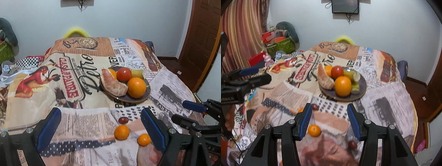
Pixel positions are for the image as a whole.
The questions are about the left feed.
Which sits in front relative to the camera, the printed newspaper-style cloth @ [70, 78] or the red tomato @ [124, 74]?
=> That would be the red tomato.
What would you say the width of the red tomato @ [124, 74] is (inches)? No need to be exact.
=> Close to 2 inches.
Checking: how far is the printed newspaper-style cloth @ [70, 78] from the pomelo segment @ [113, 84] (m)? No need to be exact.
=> Looks like 0.17 meters.
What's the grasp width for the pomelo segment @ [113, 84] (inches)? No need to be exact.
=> 2 inches, roughly.
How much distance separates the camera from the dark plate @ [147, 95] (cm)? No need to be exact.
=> Close to 34 centimeters.
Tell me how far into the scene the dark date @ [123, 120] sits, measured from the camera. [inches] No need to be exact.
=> Estimated at 10 inches.
